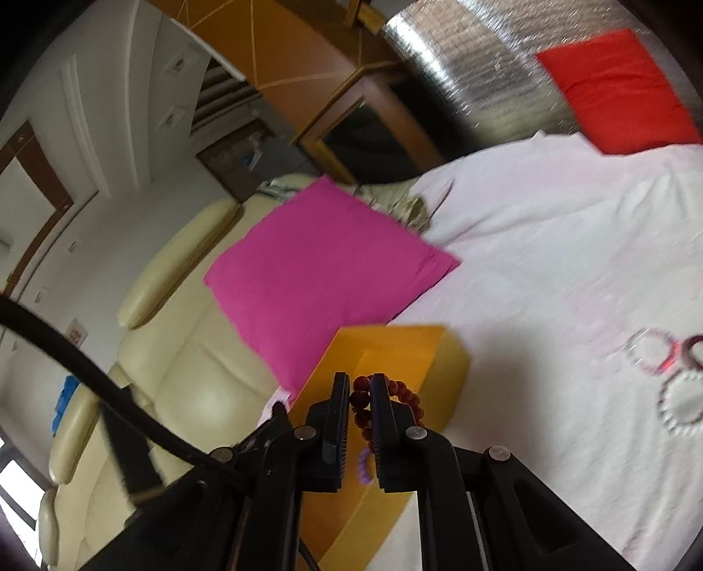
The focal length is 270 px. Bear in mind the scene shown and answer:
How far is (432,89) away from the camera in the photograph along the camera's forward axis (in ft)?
2.201

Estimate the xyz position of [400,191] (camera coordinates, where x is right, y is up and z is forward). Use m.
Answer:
(0.126, 0.330, 0.700)

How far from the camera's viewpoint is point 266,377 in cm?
52.1

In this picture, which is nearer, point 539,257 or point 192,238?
point 539,257

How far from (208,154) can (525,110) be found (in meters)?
4.707

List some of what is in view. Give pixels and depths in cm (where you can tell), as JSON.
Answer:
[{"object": "black cable", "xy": [76, 364]}, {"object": "clear crystal bracelet", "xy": [650, 352]}, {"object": "white pearl bracelet", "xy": [683, 404]}, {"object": "orange box", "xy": [396, 346], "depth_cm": 35.3}, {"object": "purple bracelet", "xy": [363, 465]}, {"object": "reddish-brown bead bracelet", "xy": [406, 393]}]

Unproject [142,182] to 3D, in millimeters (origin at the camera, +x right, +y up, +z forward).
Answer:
(-3182, 1899, 2735)

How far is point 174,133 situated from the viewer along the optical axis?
2.505m

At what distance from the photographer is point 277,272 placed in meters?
0.461

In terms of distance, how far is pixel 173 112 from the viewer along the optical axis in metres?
2.058

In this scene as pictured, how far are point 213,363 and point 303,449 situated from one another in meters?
0.538

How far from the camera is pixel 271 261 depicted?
0.472 m

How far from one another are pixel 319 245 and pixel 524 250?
0.342 metres

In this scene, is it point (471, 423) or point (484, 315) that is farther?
point (484, 315)

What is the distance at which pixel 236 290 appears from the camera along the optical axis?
476mm

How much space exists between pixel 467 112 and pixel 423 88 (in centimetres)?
17.3

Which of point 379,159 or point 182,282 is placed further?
point 379,159

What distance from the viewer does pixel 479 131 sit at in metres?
0.719
